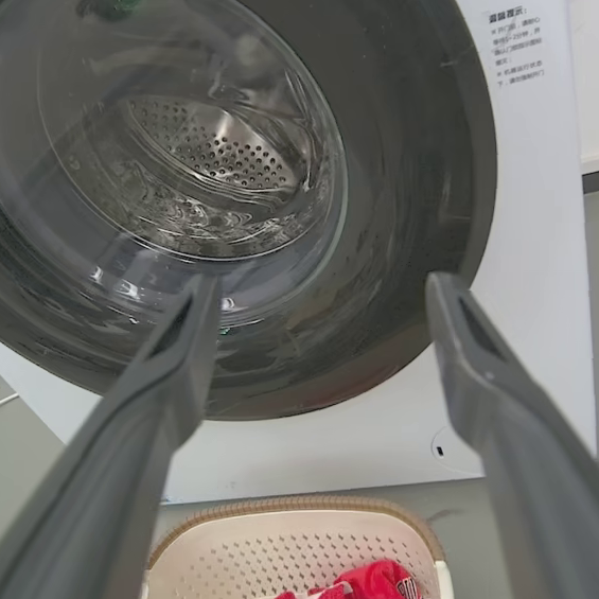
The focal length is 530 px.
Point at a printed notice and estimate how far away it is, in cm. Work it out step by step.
Location: (514, 28)
Opposite edges: (512, 8), (520, 81)
Span in pixels = √((520 − 512)² + (81 − 8)²) = 73 px
Actual span ≈ 4.5 cm
Distance from the camera = focal length × actual span ÷ span in pixels = 530 × 4.5 ÷ 73 = 32.7 cm
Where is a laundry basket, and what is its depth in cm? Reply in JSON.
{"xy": [256, 549], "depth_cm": 55.9}
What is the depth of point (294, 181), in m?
0.458
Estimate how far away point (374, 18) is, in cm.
29.2
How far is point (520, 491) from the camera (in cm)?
7.4
